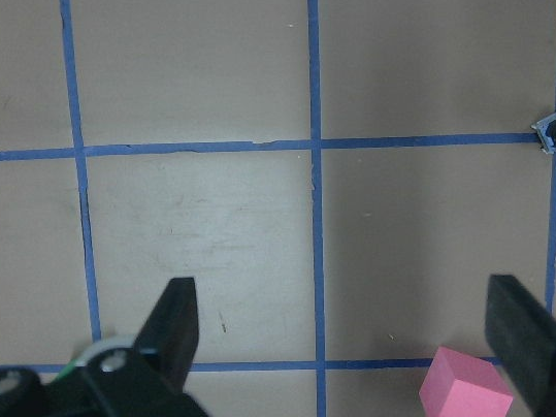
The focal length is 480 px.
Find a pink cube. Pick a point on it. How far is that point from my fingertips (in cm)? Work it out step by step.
Where the fingertips would meet: at (341, 285), depth ≈ 15.9 cm
Pink cube: at (464, 386), depth ≈ 45.5 cm
Forward = object depth − fingertip depth = 45.5 − 15.9 = 29.6 cm
Right of the fingertips ≈ 13.8 cm
Down from the fingertips ≈ 16.8 cm
Distance = √(forward² + right² + down²) = √(29.6² + 13.8² + 16.8²) = 36.7 cm
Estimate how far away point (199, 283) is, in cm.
50.8
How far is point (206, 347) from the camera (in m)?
0.518
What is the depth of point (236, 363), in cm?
52.1
